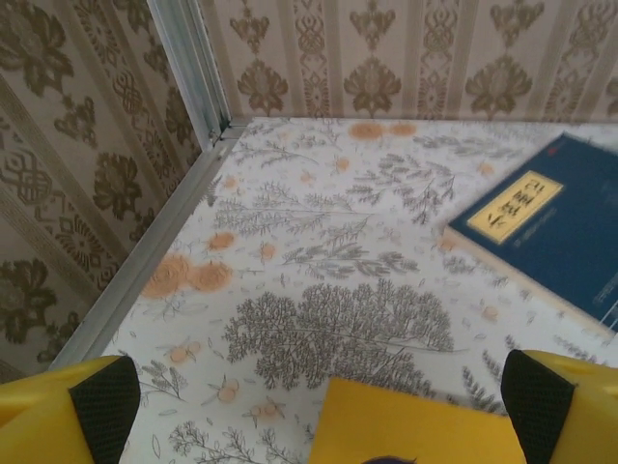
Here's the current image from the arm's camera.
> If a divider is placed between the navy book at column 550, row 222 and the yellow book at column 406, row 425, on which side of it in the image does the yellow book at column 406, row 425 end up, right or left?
left
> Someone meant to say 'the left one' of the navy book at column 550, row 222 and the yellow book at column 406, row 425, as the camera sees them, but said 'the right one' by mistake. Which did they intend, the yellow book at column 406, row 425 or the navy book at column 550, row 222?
the yellow book
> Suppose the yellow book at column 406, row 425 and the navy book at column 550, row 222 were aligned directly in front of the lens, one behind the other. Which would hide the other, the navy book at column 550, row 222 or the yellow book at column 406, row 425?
the yellow book
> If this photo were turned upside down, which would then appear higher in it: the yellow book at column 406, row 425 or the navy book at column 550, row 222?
the yellow book
